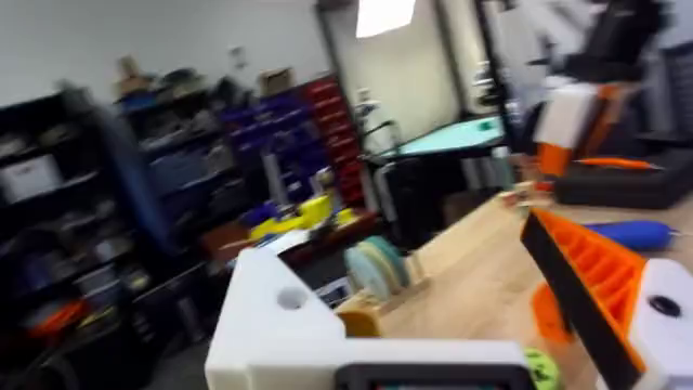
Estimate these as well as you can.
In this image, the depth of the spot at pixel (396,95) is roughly 4.4 m.
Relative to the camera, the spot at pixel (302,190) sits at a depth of 4.5 m.
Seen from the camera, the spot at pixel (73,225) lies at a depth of 3.7 m.
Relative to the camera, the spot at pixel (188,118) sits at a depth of 4.0 m.
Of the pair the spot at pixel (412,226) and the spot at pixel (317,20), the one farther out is the spot at pixel (317,20).
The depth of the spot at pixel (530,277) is 0.6 m.
